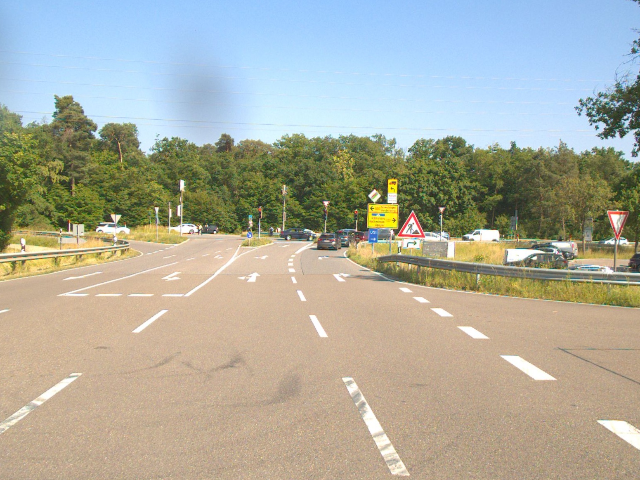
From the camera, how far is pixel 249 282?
21.8 meters

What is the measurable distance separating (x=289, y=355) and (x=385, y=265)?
65.5ft

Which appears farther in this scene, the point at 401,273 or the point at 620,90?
the point at 401,273

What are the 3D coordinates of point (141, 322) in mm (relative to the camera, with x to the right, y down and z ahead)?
(-3112, 1366, 11661)

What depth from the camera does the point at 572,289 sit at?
55.9 feet

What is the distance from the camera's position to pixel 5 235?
156 ft

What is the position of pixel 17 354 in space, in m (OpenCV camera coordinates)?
(-3.87, 1.40, 8.55)

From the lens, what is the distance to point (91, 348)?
357 inches

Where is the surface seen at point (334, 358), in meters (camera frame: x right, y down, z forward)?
(0.18, 1.42, 8.44)

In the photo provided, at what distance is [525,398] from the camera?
6.52 meters

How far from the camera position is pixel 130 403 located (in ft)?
20.1

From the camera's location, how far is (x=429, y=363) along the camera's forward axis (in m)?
8.14

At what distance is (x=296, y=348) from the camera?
903cm

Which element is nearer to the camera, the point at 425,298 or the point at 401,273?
the point at 425,298

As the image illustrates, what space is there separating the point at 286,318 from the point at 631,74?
12.0 meters

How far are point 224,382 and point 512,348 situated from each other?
4511 mm

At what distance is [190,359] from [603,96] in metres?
15.1

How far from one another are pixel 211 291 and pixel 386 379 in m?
11.5

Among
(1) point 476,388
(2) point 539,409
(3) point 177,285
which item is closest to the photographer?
(2) point 539,409

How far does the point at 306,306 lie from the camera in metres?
14.5

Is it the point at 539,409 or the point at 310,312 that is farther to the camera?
the point at 310,312

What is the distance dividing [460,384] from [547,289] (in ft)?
38.8

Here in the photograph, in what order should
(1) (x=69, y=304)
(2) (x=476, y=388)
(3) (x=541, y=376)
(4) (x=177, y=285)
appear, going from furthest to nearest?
(4) (x=177, y=285) > (1) (x=69, y=304) > (3) (x=541, y=376) > (2) (x=476, y=388)
